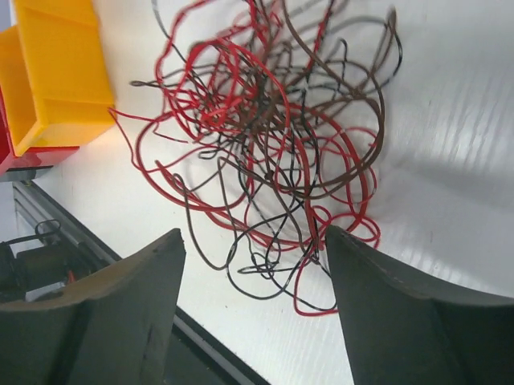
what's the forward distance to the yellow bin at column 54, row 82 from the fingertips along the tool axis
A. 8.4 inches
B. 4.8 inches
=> A. 8.4 inches
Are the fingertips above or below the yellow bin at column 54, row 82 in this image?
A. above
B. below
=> B. below
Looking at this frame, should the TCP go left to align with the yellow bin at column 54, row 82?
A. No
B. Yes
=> B. Yes
